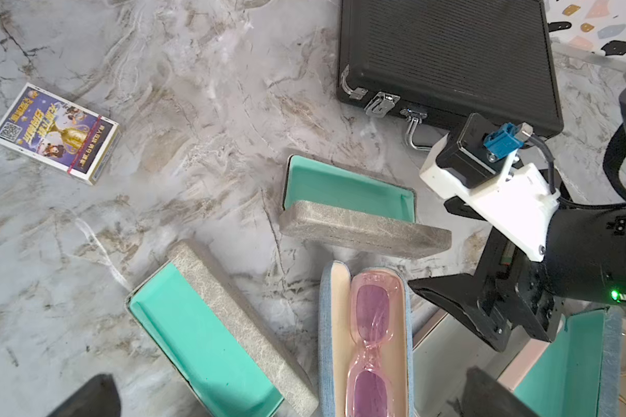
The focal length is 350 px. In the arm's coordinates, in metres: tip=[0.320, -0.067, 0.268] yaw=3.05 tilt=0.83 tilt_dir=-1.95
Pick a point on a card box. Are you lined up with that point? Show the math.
Card box: at (55, 131)
Spot straight below the gripper: (211, 336)
Gap right in the image ≈ -0.152 m
Gap up in the image ≈ 0.169 m
Image right, in the arm's axes = (cos(yaw), sin(yaw)) = (cos(3.05), sin(3.05)) = (-0.996, 0.091)
Image up, in the arm's axes = (-sin(yaw), cos(yaw)) = (-0.091, -0.996)
Move = gap right × image right + gap up × image up = -0.152 × (-0.996, 0.091) + 0.169 × (-0.091, -0.996) = (0.136, -0.182) m
Target = tip + move = (0.320, -0.067) + (0.136, -0.182) = (0.456, -0.249) m
Length of the move = √(0.136² + (-0.182)²) = 0.227 m
Lined up (within 0.02 m)? 0.227 ≥ 0.02, so no
